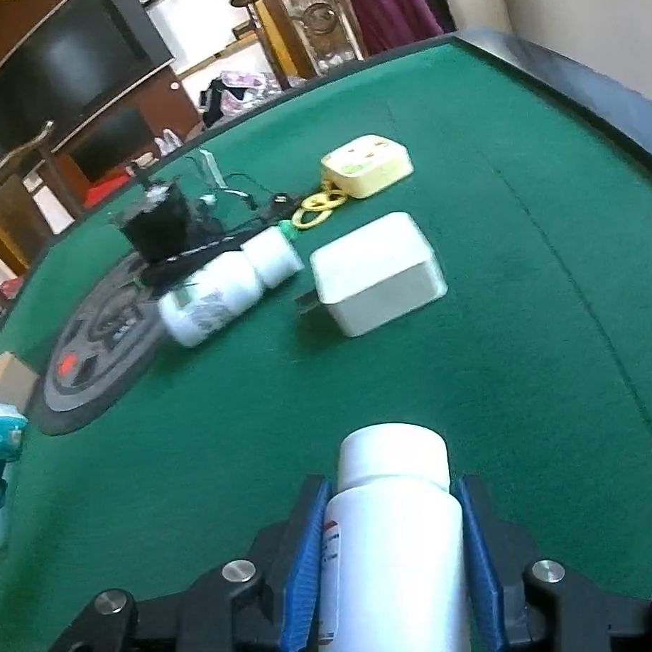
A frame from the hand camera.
- First claim: the yellow socket block near <367, 166> is not nearer the camera than the white plastic bottle near <395, 553>. Second claim: the white plastic bottle near <395, 553> is not nearer the camera than the yellow socket block near <367, 166>. Which is mistaken, the second claim or the first claim?
- the second claim
- Suppose the white charger and the white plastic bottle near <395, 553> were shifted, keeping their distances from the camera, so it looked straight through both. Which would be in front, the white plastic bottle near <395, 553> or the white charger?
- the white plastic bottle
